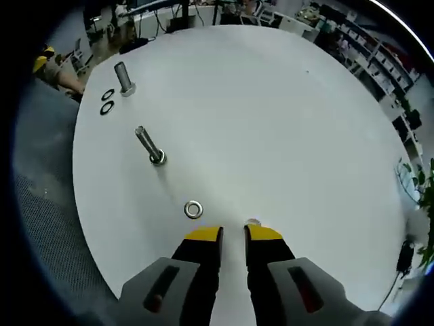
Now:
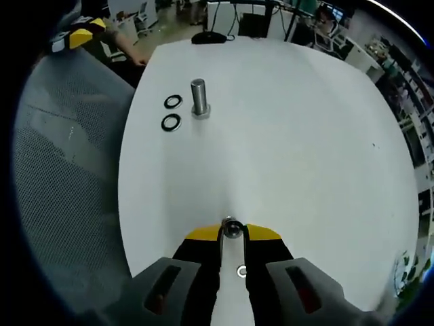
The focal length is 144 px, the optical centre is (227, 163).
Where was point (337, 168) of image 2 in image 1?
[267, 89]
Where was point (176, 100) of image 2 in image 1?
[110, 92]
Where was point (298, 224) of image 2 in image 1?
[240, 139]
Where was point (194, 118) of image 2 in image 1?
[123, 96]
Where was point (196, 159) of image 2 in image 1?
[127, 121]
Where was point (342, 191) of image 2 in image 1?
[282, 105]
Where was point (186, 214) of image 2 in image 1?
[123, 167]
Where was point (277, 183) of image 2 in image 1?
[201, 111]
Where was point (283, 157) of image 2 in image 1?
[203, 93]
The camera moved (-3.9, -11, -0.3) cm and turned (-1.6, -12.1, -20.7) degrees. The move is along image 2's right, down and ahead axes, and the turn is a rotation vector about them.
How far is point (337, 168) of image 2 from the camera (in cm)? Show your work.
Same point in image 1: (267, 89)
Lens distortion: too large to triangulate
Depth by eye: about 21.4 cm
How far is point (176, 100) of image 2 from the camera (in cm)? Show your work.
Same point in image 1: (110, 92)
Lens distortion: too large to triangulate
Depth by eye: about 24.3 cm
